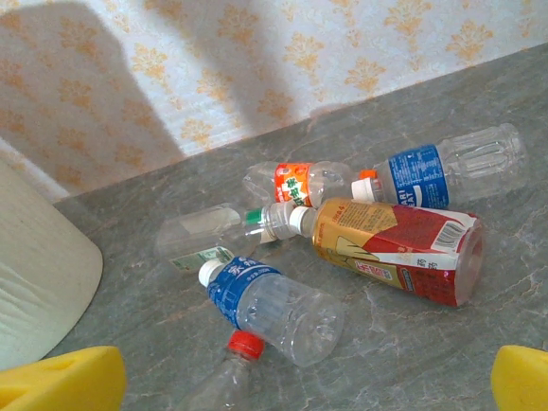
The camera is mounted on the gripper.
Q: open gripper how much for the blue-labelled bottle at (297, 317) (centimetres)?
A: 5.5 cm
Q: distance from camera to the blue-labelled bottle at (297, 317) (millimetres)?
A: 288 mm
